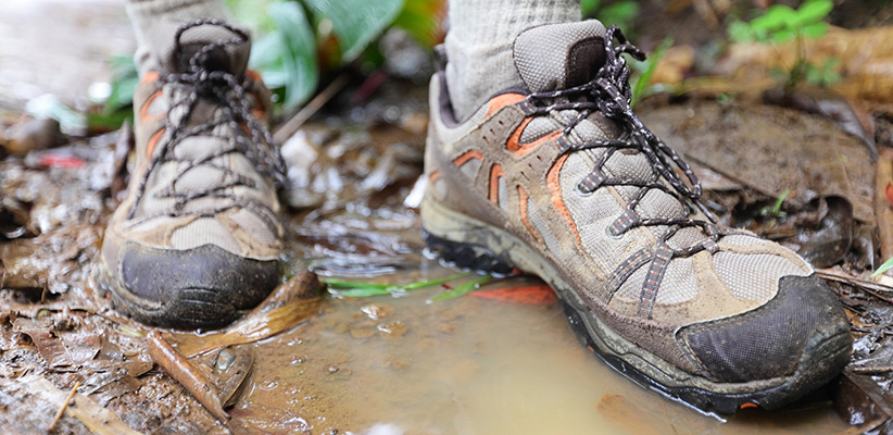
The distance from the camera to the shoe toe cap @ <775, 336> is 37 centimeters.
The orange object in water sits 51 centimeters from the camera.
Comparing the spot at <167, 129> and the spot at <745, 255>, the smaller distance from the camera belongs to the spot at <745, 255>.
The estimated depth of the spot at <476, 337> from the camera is 46 centimeters.
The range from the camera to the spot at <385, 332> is 47 centimeters.
